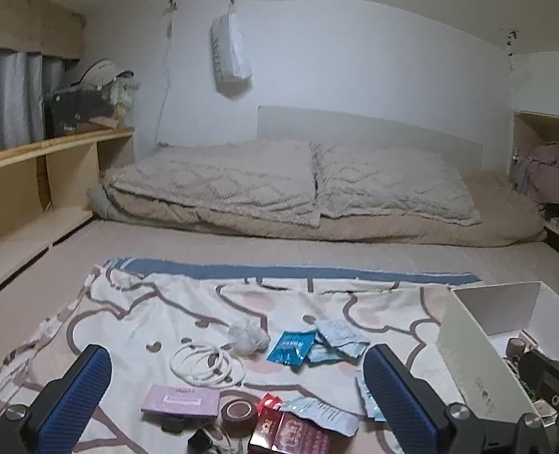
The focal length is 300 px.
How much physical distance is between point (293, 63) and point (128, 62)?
0.733 meters

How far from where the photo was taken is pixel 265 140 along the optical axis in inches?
47.93

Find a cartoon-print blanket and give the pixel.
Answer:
(139,318)

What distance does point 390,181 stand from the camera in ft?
3.410

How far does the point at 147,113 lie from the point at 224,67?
1.366 feet

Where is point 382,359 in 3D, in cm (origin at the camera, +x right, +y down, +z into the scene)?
(3.8, 4.5, 9.6)

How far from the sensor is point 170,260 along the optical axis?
2.388ft

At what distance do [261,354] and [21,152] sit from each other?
28.70 inches

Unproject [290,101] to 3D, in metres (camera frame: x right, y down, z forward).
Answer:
(0.060, -0.538, 1.226)

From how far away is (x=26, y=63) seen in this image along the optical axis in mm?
731

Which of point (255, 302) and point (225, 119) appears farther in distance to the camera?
point (225, 119)

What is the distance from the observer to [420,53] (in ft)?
3.782

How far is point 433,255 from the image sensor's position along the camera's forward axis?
34.88 inches

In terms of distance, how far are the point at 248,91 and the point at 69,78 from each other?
2.928 feet

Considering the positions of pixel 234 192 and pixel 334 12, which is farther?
pixel 334 12

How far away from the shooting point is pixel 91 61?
1.091m

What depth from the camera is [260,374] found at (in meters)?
0.404

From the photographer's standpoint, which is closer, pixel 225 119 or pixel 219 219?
pixel 219 219
